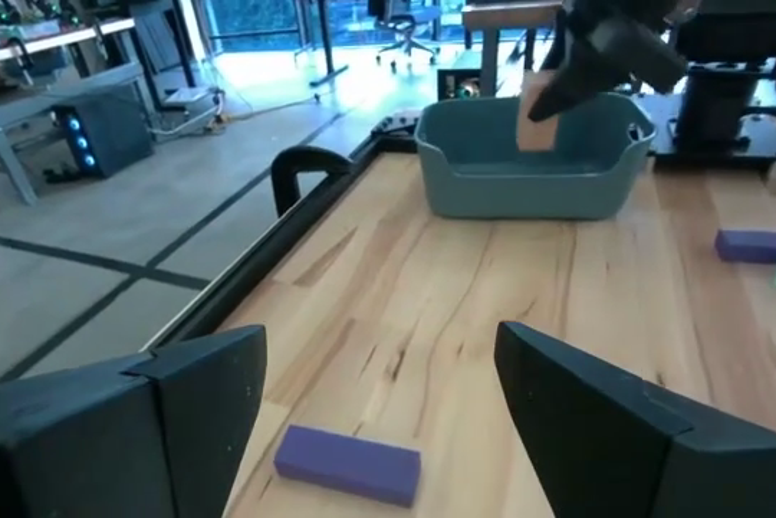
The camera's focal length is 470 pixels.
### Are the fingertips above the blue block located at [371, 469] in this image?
Yes.

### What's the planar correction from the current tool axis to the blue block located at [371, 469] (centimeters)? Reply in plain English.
The gripper should go 0.7 centimeters right and 12.6 centimeters down.

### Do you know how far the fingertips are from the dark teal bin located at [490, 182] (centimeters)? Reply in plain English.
Estimated at 35.0 centimeters.

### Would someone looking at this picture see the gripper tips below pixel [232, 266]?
Yes.

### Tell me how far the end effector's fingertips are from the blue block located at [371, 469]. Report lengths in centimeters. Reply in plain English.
15.6 centimeters from the fingertips.

